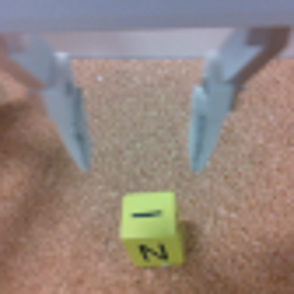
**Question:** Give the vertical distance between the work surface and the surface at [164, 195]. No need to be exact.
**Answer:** 4 cm.

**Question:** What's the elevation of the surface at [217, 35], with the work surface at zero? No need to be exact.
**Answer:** 2 cm.

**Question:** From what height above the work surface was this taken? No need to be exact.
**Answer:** 23 cm.

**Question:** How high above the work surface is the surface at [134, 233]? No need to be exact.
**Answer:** 4 cm.

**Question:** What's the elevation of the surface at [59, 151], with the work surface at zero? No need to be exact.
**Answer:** 0 cm.

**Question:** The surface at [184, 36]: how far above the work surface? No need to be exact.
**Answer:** 2 cm.

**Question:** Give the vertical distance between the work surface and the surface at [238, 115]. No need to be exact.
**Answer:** 0 cm.

